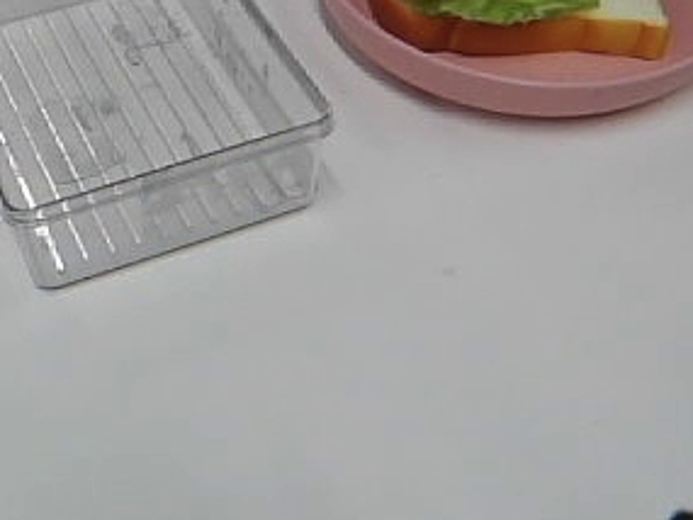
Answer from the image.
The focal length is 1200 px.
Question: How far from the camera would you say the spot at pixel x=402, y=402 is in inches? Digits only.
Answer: 17.2

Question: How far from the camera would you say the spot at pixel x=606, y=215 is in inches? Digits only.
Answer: 20.0

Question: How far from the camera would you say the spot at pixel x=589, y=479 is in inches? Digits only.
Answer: 16.5

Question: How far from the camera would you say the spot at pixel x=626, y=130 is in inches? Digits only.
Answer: 21.4

